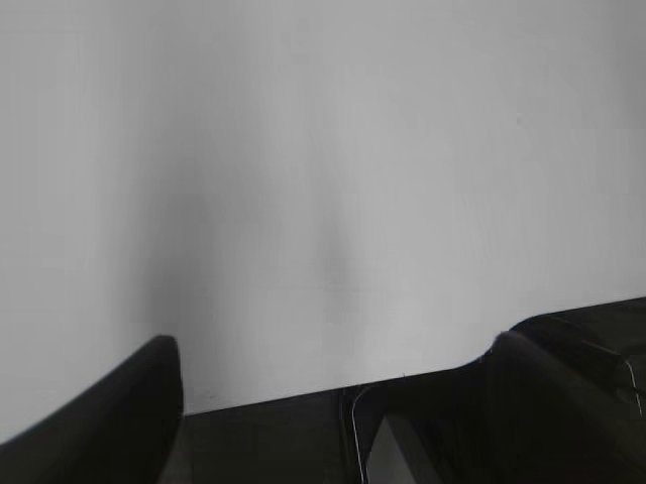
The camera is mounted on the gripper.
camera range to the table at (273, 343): 0.343 m
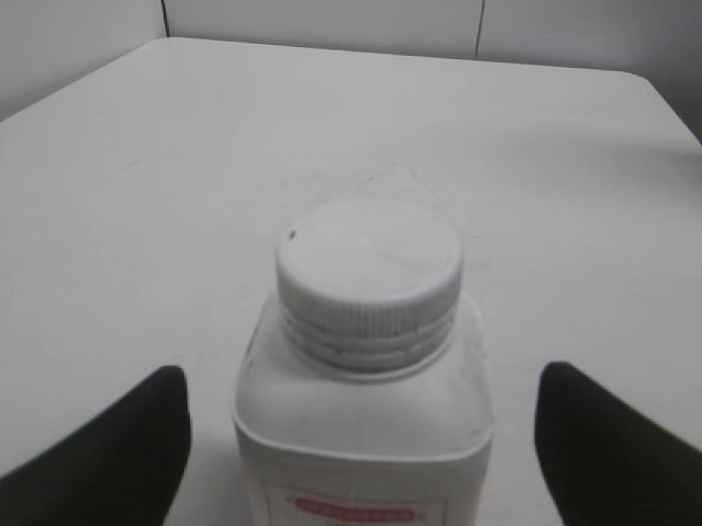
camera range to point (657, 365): 0.262 m
